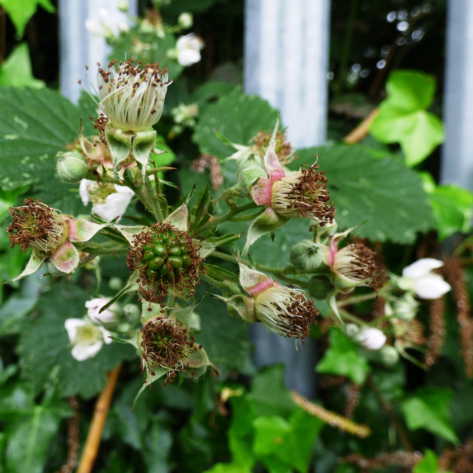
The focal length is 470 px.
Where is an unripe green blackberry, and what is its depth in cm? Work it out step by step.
Location: (165, 262)
Opposite edges: (150, 227), (180, 295)
Size in pixels = sqrt((180 - 150)^2 + (295 - 227)^2) = 74 px
True size ≈ 1.4 cm
Distance = focal length * true size / size in pixels = 470 * 1.4 / 74 = 8.9 cm
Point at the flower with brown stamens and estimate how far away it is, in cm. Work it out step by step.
Location: (165, 348)
Opposite edges: (162, 384), (169, 319)
Size in pixels = sqrt((169 - 162)^2 + (384 - 319)^2) = 65 px
True size ≈ 1.2 cm
Distance = focal length * true size / size in pixels = 470 * 1.2 / 65 = 8.7 cm
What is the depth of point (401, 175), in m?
0.16
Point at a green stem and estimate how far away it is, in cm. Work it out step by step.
Location: (228, 216)
Opposite edges: (197, 231), (255, 203)
Size in pixels = sqrt((255 - 197)^2 + (231 - 203)^2) = 64 px
True size ≈ 1.3 cm
Distance = focal length * true size / size in pixels = 470 * 1.3 / 64 = 9.5 cm
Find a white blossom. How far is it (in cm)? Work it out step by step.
Location: (106, 198)
Opposite edges: (79, 190), (128, 205)
Size in pixels = sqrt((128 - 79)^2 + (205 - 190)^2) = 51 px
True size ≈ 1.2 cm
Distance = focal length * true size / size in pixels = 470 * 1.2 / 51 = 11.1 cm
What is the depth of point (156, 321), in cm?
8.8
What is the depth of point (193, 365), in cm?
9.2
